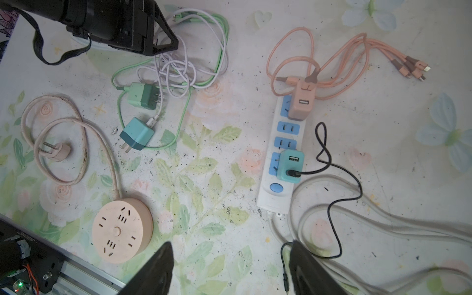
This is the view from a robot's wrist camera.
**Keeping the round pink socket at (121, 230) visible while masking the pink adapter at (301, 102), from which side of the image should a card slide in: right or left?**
Right.

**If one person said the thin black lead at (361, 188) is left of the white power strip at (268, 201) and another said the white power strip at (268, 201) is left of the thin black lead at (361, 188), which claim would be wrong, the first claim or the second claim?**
The first claim.

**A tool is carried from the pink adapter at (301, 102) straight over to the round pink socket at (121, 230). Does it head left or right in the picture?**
Left.

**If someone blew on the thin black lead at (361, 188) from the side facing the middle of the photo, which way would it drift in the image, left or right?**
Right.

